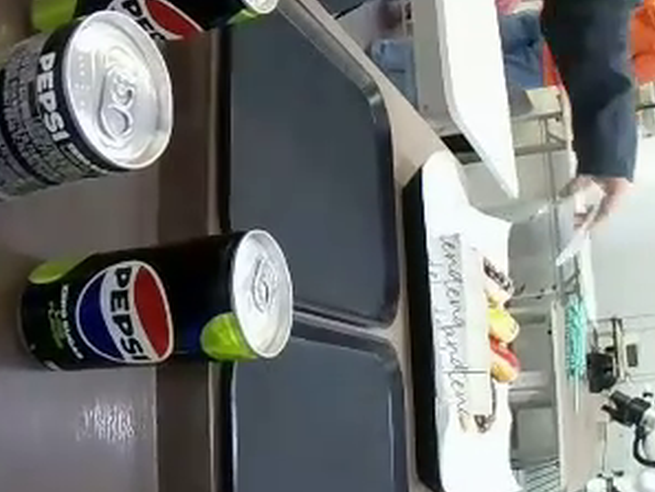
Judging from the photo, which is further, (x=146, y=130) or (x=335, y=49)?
(x=335, y=49)

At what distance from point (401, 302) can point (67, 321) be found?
55.6 cm

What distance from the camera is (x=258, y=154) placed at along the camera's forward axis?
1.897 ft

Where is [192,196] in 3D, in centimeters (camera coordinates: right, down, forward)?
(-7.9, -3.0, 45.9)

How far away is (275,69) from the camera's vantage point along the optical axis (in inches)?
24.51

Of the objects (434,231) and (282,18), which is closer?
(282,18)

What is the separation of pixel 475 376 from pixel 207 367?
542 mm

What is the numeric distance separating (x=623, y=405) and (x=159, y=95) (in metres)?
2.983

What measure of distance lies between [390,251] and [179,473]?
0.442 meters

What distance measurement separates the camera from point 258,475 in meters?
0.521

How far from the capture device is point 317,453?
61.0 centimetres

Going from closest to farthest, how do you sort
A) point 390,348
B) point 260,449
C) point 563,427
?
point 260,449 < point 390,348 < point 563,427

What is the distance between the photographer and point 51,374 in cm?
35.8

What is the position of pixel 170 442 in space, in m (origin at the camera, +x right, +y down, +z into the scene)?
(-0.089, 0.109, 0.429)

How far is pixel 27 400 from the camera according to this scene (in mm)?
340

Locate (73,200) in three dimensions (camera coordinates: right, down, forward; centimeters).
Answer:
(-12.8, -2.4, 38.8)

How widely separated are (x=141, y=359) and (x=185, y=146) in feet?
0.593

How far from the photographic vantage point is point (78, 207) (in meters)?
0.391

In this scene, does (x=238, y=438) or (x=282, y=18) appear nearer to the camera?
(x=238, y=438)

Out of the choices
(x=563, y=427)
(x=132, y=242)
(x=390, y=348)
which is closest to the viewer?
(x=132, y=242)

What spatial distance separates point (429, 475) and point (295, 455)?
0.327m

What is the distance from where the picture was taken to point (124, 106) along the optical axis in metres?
0.245

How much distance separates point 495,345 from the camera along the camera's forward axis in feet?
3.328
